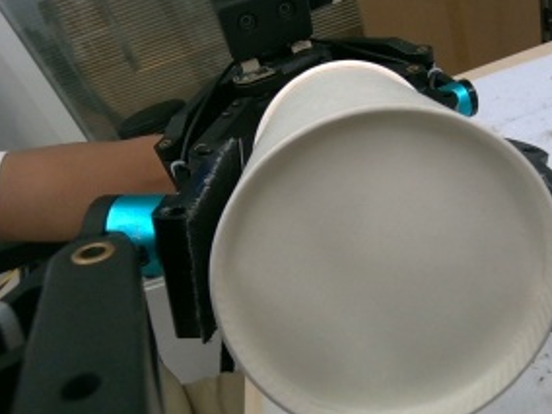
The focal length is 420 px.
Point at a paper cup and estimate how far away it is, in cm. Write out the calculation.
Pixel: (389, 255)
Endpoints: (240, 182), (532, 356)
Size in the image = √((532 - 240)² + (356 - 182)²) = 340 px
Actual size ≈ 5.9 cm
Distance = focal length × actual size / size in the image = 420 × 5.9 / 340 = 7.3 cm
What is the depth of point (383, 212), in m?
0.071
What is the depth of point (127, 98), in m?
1.797
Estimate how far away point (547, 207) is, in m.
0.072
